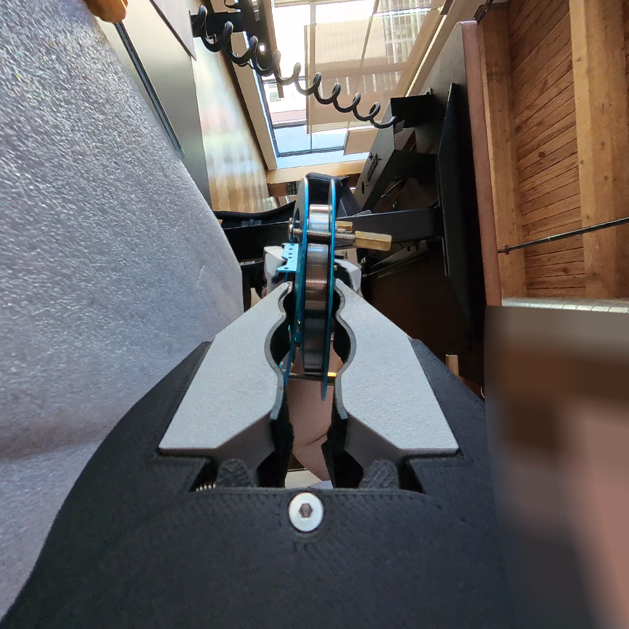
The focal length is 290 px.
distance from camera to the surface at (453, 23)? 3.58 m
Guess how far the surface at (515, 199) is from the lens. 3.52 m
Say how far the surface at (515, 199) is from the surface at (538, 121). 0.81 m
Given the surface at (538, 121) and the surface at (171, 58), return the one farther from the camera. The surface at (538, 121)
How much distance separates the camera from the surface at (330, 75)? 4.38 m
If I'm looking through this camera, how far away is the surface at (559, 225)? 3.04 m
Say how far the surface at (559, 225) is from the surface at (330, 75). 3.82 m
